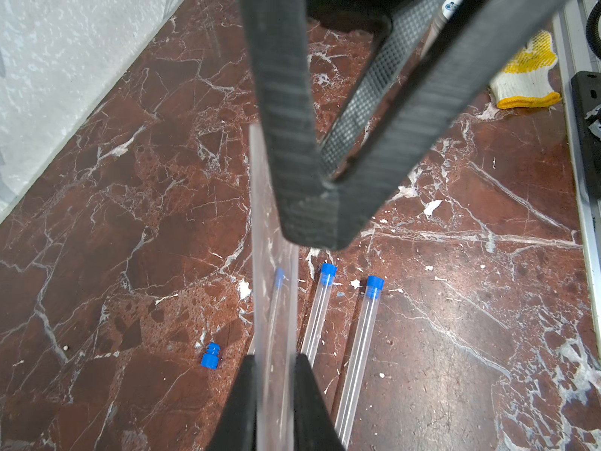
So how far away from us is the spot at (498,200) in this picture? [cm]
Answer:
32.8 cm
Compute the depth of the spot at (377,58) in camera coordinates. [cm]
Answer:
8.9 cm
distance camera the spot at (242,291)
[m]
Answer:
0.281 m
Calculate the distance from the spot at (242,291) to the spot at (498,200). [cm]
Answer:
32.0 cm
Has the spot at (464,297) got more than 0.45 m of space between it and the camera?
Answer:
No
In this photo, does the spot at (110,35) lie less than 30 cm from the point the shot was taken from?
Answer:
No
